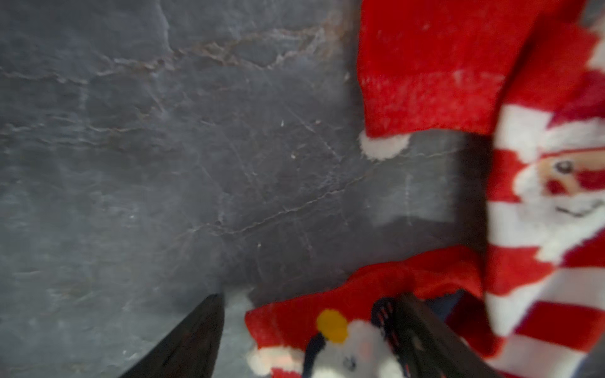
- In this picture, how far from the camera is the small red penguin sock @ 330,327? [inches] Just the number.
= 3.3
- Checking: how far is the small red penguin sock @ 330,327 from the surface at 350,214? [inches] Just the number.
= 1.7
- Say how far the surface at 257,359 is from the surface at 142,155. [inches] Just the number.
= 3.7
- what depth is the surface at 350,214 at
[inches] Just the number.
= 3.6
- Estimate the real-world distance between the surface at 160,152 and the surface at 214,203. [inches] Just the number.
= 1.1
